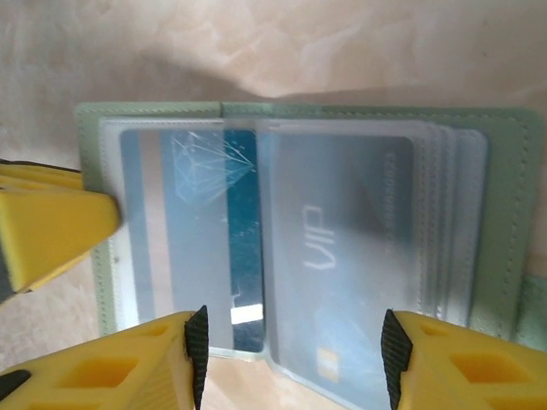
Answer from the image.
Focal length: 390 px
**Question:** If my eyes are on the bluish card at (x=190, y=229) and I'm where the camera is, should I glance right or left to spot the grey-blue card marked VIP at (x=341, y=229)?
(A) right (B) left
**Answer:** (A)

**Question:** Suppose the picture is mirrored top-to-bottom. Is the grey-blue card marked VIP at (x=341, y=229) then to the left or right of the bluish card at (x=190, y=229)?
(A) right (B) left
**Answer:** (A)

